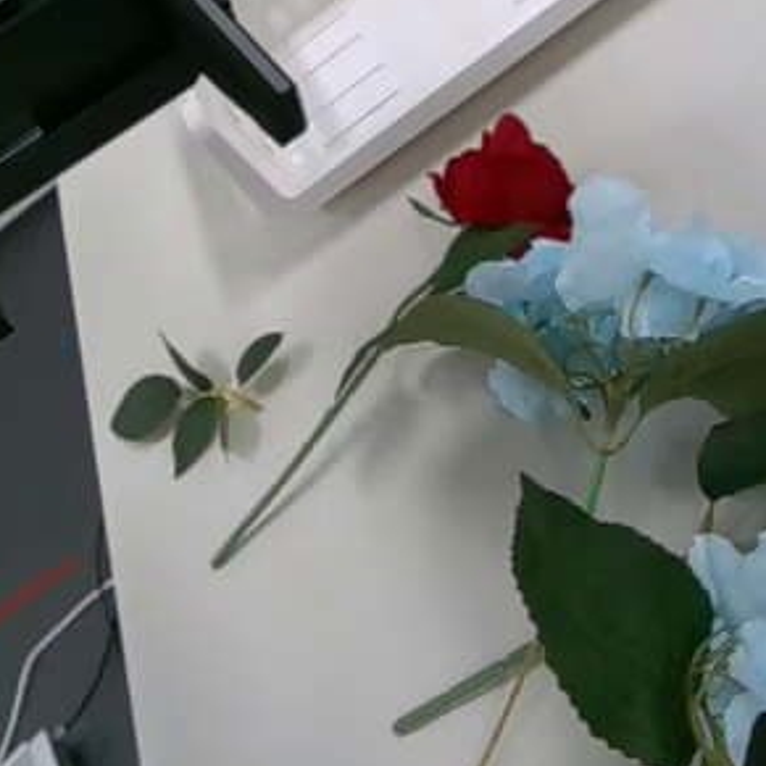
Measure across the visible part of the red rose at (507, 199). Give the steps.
Real span ≈ 5.9 cm
Endpoints: (478, 225), (556, 158)
Span in the image = √((556 − 478)² + (225 − 158)²) = 103 px
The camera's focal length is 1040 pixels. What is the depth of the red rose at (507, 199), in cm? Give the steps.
Distance from the camera = focal length × real span ÷ span in the image = 1040 × 5.9 ÷ 103 = 59.6 cm
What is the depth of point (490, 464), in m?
0.547
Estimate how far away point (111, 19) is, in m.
0.299
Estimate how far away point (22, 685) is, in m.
1.750
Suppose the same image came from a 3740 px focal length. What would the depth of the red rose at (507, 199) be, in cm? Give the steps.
Distance from the camera = focal length × real span ÷ span in the image = 3740 × 5.9 ÷ 103 = 214.2 cm
